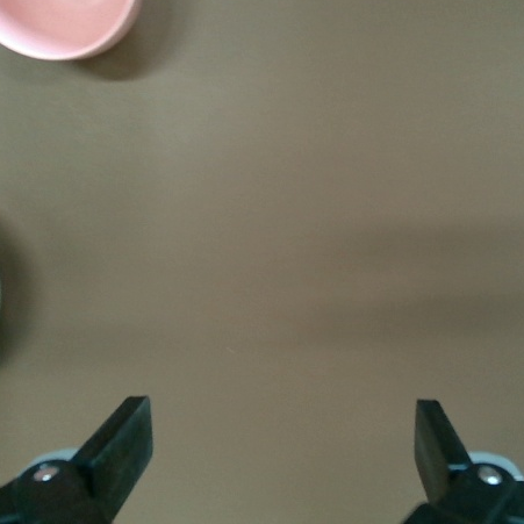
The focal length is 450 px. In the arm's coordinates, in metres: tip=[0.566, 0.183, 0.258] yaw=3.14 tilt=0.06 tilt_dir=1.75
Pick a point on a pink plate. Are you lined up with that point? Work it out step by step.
Pink plate: at (52, 13)
Going straight down, the gripper lands at: (300, 262)
Error right in the picture ≈ -0.201 m
Error up in the picture ≈ 0.218 m
Picture right, in the arm's axes = (cos(yaw), sin(yaw)) = (cos(3.14), sin(3.14)) = (-1.000, 0.002)
Picture up, in the arm's axes = (-sin(yaw), cos(yaw)) = (-0.002, -1.000)
Move = error right × picture right + error up × picture up = -0.201 × (-1.000, 0.002) + 0.218 × (-0.002, -1.000) = (0.201, -0.218) m
New position = tip + move = (0.566, 0.183) + (0.201, -0.218) = (0.767, -0.035) m
Length of the move = √(0.201² + (-0.218)²) = 0.297 m
Lined up (within 0.02 m)? 0.297 ≥ 0.02, so no
